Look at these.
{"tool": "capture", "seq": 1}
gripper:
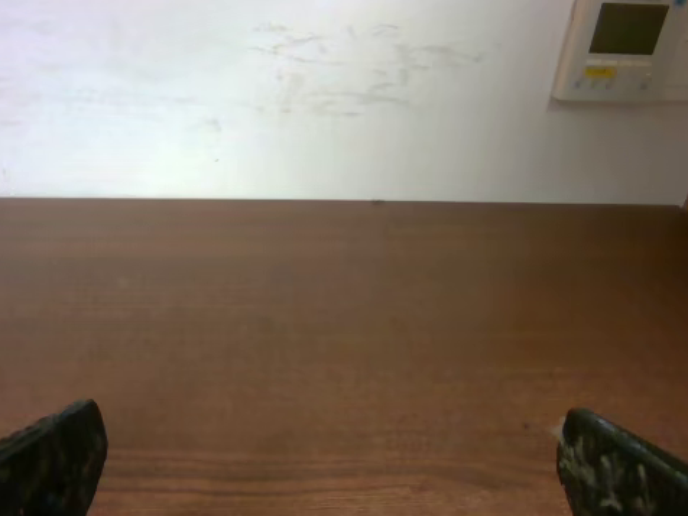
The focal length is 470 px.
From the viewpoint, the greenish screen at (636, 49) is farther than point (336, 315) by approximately 0.141 m.
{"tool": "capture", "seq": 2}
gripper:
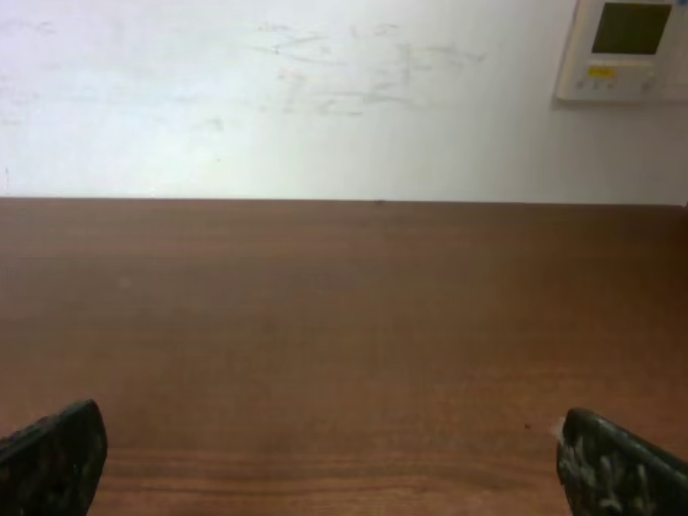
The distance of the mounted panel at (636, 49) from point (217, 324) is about 0.563 m.
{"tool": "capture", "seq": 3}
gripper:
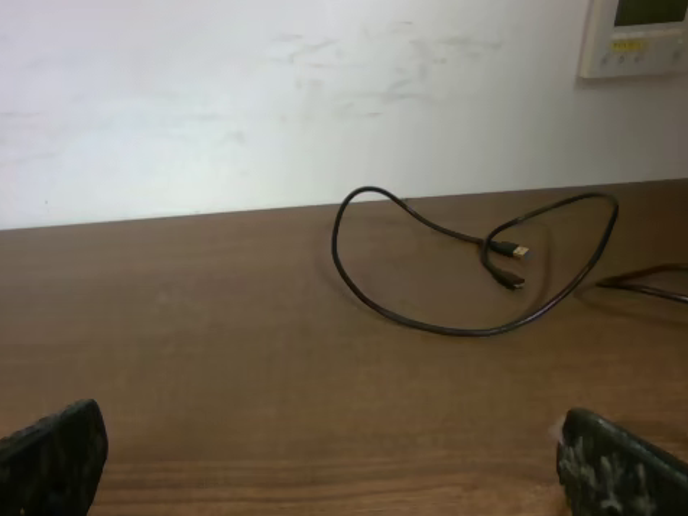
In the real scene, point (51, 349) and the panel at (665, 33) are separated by 0.718 m, point to point.
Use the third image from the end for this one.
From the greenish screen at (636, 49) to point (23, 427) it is 0.702 m.
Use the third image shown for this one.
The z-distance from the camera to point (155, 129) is 0.566 m.
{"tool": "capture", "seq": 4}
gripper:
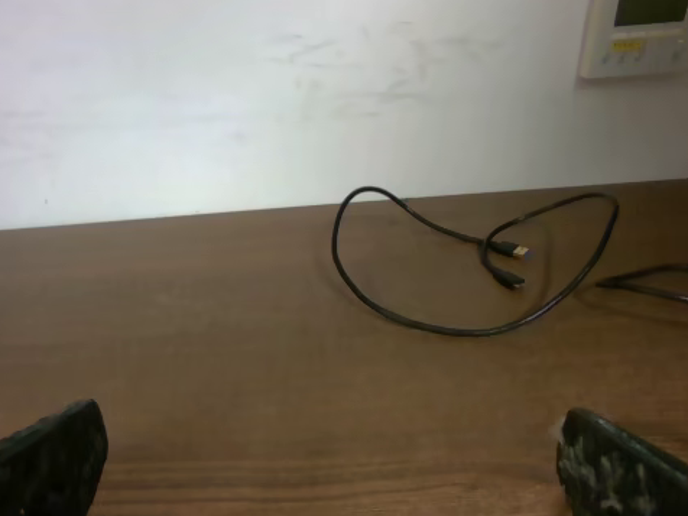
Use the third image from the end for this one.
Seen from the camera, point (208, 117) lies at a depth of 0.563 m.
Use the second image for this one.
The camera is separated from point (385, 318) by 0.410 m.
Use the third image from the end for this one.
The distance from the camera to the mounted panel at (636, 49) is 0.550 m.
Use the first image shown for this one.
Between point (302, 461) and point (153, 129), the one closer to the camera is point (302, 461).
